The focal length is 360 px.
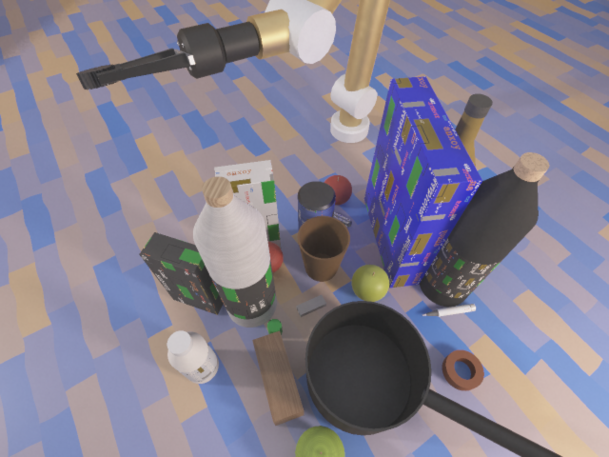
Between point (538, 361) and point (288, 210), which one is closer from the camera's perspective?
point (538, 361)

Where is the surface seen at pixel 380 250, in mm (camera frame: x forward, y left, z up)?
(680, -145, -43)

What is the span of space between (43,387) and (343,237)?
52.7 centimetres

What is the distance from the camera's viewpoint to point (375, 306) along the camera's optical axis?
532 millimetres

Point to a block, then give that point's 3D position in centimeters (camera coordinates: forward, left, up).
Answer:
(311, 306), at (61.4, -1.2, -13.4)

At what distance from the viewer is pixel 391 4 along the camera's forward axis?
125.9 centimetres

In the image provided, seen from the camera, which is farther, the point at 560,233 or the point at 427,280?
the point at 560,233

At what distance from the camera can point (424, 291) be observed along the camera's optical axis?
24.93 inches

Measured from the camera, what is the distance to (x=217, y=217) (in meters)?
0.39

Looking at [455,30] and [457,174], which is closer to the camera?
[457,174]

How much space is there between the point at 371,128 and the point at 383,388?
0.61 m

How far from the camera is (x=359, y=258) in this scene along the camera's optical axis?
68.0 cm

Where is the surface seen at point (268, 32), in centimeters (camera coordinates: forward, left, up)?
(46.9, 4.7, 25.8)

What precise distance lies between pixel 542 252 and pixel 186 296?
666 millimetres

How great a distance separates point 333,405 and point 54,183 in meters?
0.74

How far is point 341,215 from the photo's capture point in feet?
2.36

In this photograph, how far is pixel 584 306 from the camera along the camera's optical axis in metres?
0.63

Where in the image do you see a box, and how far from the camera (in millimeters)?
(416,181), 474 millimeters

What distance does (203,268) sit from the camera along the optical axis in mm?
506
